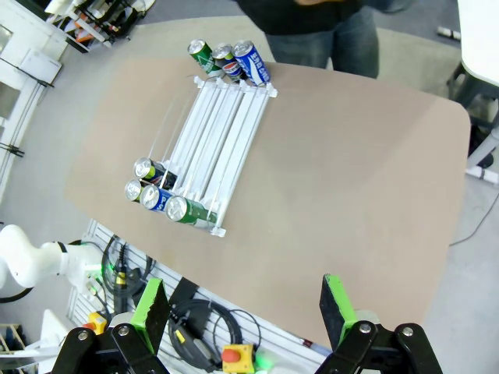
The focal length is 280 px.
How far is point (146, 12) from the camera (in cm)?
255.7
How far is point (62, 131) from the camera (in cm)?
261.2
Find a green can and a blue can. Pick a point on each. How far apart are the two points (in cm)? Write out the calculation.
Green can: at (198, 48), depth: about 63.8 cm
Blue can: at (245, 52), depth: about 58.9 cm
Offset across the image: about 12.5 cm
Depth offset = 63.8 - 58.9 = 4.9 cm
Straight-line distance = sqrt(offset across the image^2 + depth offset^2) = sqrt(12.5^2 + 4.9^2) = 13.4 cm
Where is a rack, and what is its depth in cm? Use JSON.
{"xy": [207, 157], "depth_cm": 69.7}
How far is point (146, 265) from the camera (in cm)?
85.4
